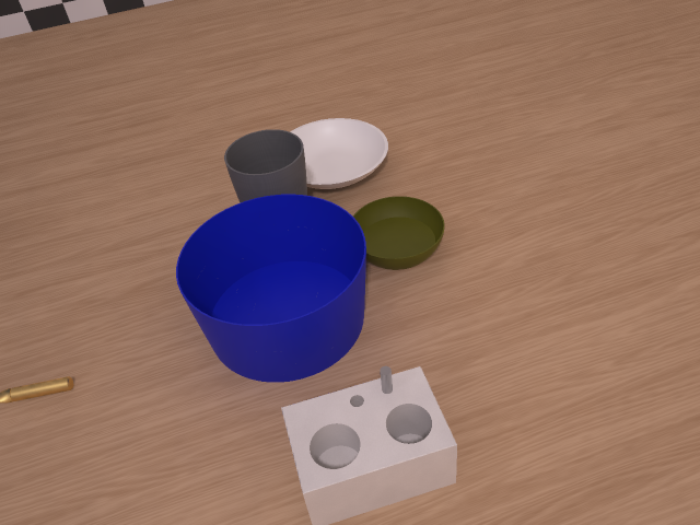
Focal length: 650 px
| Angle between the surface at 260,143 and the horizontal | 87 deg |
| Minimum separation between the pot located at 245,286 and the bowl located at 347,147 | 74 millimeters |
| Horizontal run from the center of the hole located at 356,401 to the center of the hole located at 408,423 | 34 millimeters |
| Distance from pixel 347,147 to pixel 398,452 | 361 millimeters |
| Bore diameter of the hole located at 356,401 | 8 millimeters |
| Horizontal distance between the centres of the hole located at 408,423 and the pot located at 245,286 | 150 millimeters |
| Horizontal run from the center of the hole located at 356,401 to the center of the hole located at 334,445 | 31 millimeters |
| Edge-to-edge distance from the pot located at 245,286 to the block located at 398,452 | 44 millimeters |
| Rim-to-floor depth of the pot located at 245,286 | 63 millimeters |
